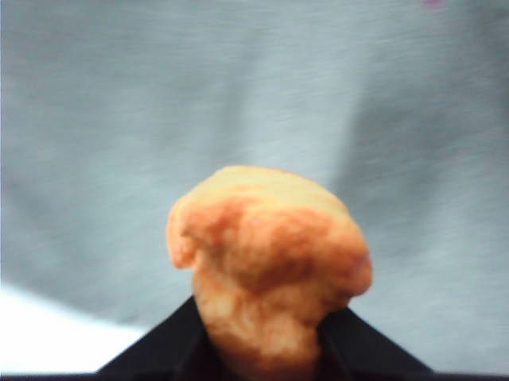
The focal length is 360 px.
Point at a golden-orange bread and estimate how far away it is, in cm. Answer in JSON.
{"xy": [266, 271], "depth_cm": 7.4}
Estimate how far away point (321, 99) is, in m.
0.223
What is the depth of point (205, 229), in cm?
7.7
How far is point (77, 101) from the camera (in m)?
0.261
